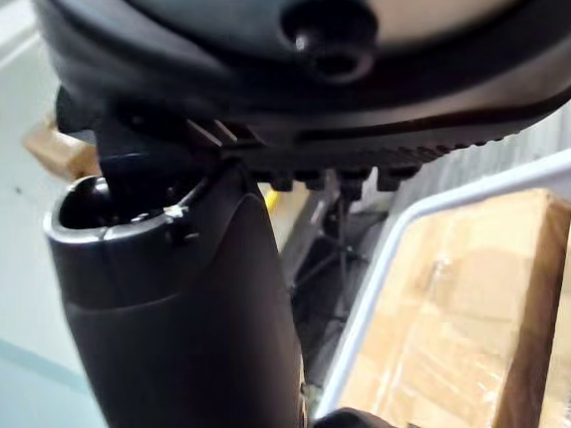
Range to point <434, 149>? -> Roughly 7.4 cm.
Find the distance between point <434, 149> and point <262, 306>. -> Roughly 5.8 cm.
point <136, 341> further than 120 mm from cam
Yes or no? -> No.
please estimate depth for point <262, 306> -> Roughly 7.4 cm.
